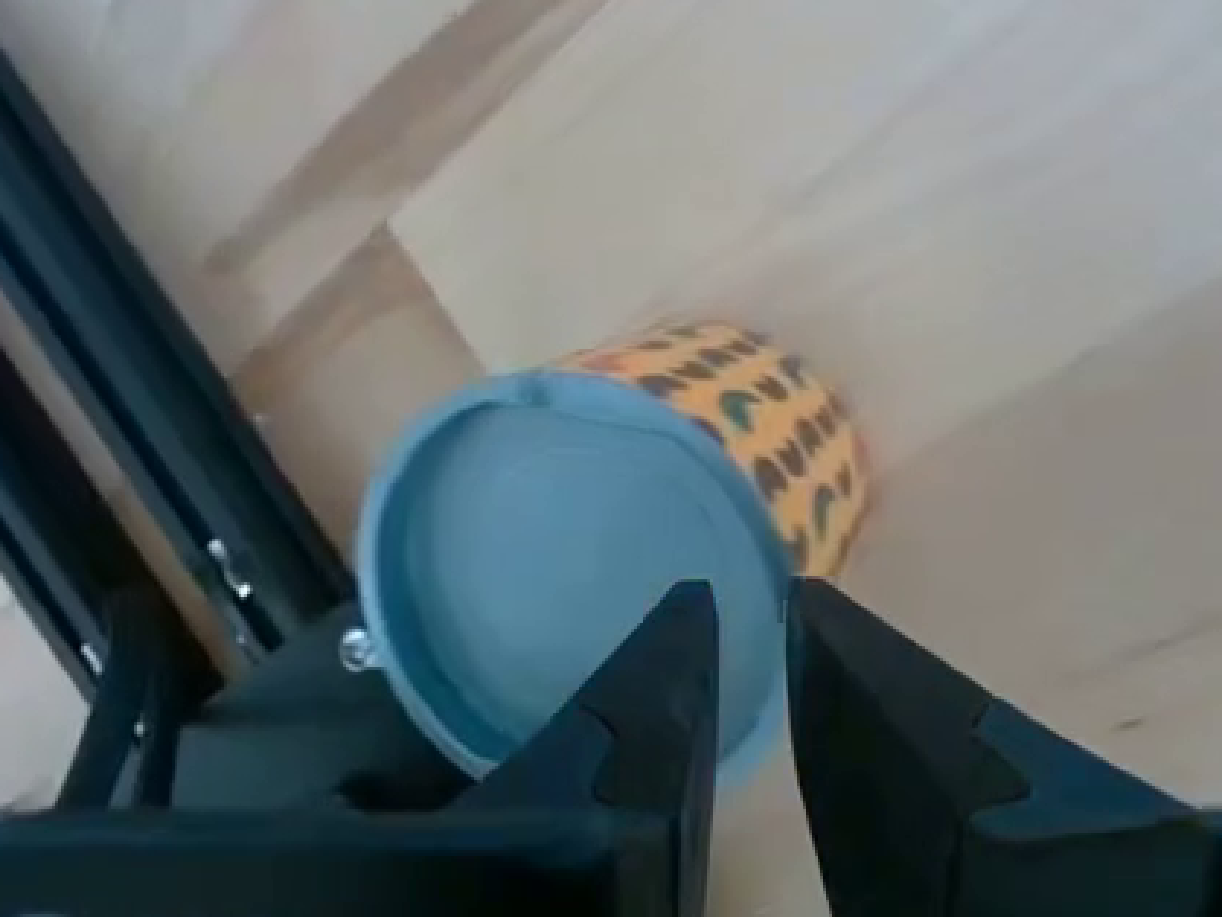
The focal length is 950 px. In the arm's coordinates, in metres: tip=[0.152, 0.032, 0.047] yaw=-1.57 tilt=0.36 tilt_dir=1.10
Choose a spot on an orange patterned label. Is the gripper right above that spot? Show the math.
Orange patterned label: at (763, 435)
Where the gripper would land: (784, 556)
Error right in the picture ≈ -0.004 m
Error up in the picture ≈ 0.017 m
Picture right, in the arm's axes = (cos(yaw), sin(yaw)) = (cos(-1.57), sin(-1.57)) = (0.001, -1.000)
Picture up, in the arm's axes = (-sin(yaw), cos(yaw)) = (1.000, 0.001)
Move = error right · picture right + error up · picture up = -0.004 · (0.001, -1.000) + 0.017 · (1.000, 0.001) = (0.017, 0.004) m
New position = tip + move = (0.152, 0.032) + (0.017, 0.004) = (0.169, 0.036) m
Length of the move = √(0.017² + 0.004²) = 0.017 m
Lined up (within 0.02 m)? 0.017 < 0.02, so yes
